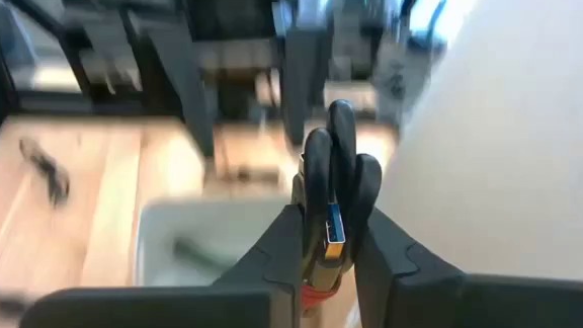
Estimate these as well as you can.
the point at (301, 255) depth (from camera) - 7.1 cm.
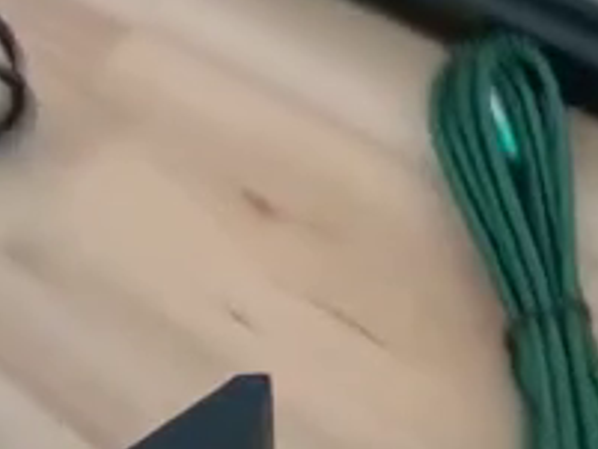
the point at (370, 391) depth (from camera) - 20.6 cm.
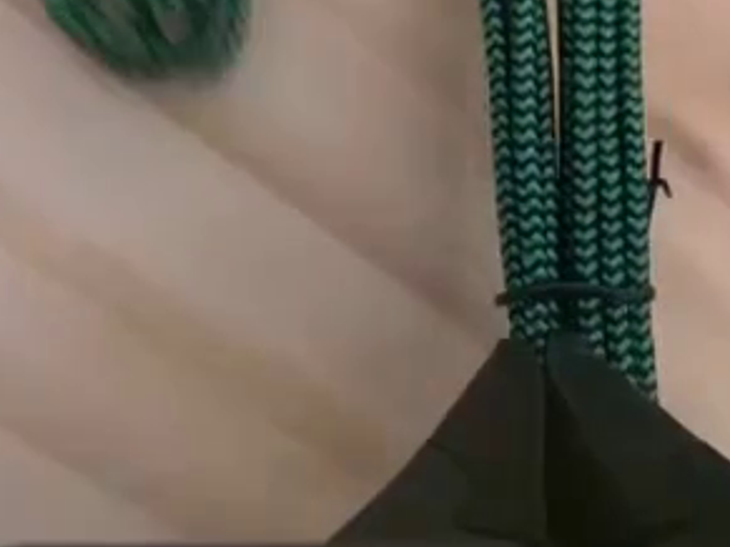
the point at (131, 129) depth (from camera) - 13.2 cm.
